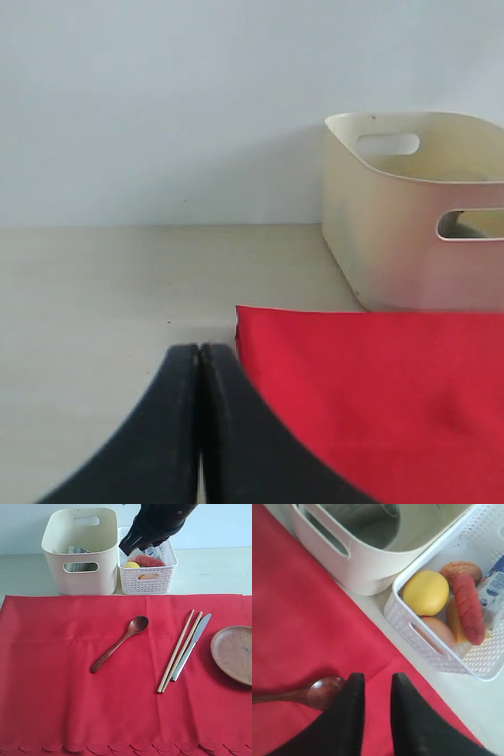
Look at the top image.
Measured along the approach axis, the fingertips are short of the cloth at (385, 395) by 233 millimeters.
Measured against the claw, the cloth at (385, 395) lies right.
